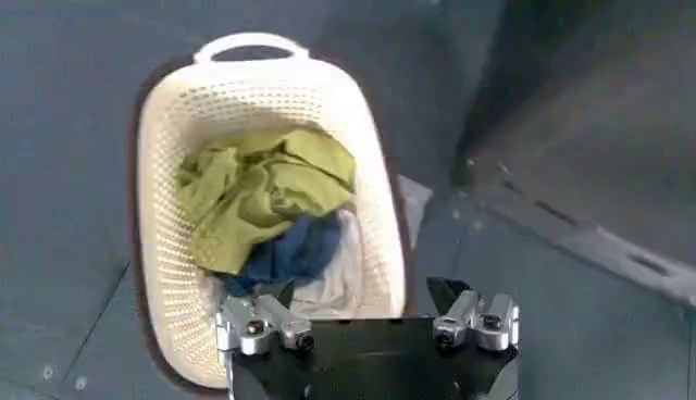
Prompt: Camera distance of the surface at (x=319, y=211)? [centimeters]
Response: Looks like 53.1 centimeters.

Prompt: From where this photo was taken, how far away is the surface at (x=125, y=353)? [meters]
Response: Roughly 0.521 meters.

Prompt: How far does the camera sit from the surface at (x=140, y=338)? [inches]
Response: About 20.9 inches.

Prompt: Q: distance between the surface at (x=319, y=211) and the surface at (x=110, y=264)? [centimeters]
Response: ~33.7 centimeters

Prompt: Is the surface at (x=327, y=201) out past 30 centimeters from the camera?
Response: Yes

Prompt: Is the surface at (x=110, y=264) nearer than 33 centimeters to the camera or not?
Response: No

